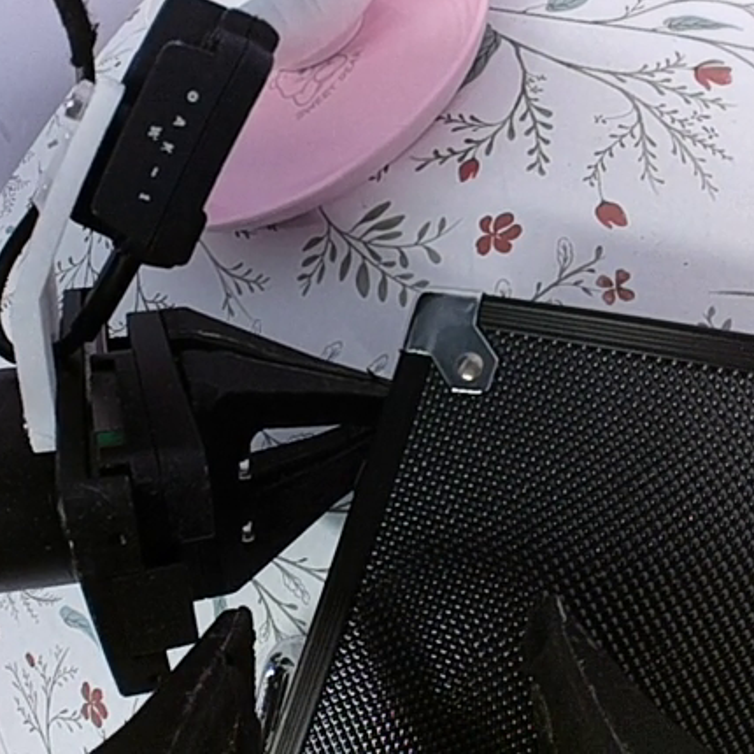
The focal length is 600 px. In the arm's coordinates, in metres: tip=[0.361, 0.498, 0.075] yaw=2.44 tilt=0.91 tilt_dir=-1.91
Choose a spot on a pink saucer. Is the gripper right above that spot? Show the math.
Pink saucer: pixel (328, 123)
Spot straight below the gripper: (413, 629)
Offset right in the picture: about -0.055 m
Offset up in the picture: about 0.186 m
Picture right, in the arm's axes = (cos(yaw), sin(yaw)) = (cos(2.44), sin(2.44)) = (-0.764, 0.645)
Picture up, in the arm's axes = (-sin(yaw), cos(yaw)) = (-0.645, -0.764)
Move = offset right * picture right + offset up * picture up = -0.055 * (-0.764, 0.645) + 0.186 * (-0.645, -0.764) = (-0.078, -0.178) m
Goal = tip + move = (0.361, 0.498) + (-0.078, -0.178) = (0.283, 0.320) m
Length of the move = sqrt((-0.078)^2 + (-0.178)^2) = 0.194 m
Lined up (within 0.02 m)? 0.194 >= 0.02, so no
